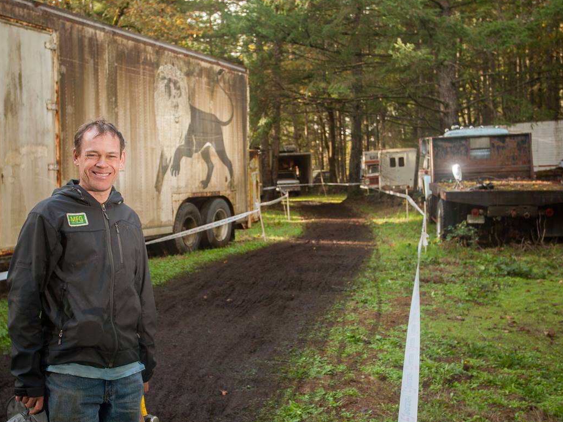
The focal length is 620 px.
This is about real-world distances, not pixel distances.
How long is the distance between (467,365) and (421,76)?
25.5 m

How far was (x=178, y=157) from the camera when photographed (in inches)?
472

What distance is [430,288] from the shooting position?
8811 millimetres

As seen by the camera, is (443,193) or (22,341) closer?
(22,341)

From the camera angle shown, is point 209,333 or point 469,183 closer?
point 209,333

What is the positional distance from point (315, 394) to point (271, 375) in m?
0.60

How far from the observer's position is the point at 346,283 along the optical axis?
9.39m

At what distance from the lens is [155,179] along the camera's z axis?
11.3 m

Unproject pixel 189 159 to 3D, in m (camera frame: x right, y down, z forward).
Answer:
(-1.86, -1.03, 12.39)

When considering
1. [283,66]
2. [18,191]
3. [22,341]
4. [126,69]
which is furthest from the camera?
[283,66]

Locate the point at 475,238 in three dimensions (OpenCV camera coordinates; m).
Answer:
(3.63, 0.52, 11.69)

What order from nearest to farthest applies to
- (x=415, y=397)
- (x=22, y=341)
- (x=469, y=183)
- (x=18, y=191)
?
1. (x=22, y=341)
2. (x=415, y=397)
3. (x=18, y=191)
4. (x=469, y=183)

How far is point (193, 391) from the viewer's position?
4923 millimetres

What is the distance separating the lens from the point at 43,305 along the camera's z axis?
253 centimetres

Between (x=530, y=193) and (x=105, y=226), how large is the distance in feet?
32.6

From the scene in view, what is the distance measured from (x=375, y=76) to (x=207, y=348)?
1597 cm

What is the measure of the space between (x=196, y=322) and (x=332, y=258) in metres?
5.16

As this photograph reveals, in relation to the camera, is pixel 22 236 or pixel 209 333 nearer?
pixel 22 236

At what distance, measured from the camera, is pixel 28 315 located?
2428 mm

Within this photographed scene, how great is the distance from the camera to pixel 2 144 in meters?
7.80

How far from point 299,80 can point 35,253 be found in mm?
22327

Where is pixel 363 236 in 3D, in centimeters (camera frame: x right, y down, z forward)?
(208, 66, 1576)

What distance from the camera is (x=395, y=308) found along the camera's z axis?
25.1ft
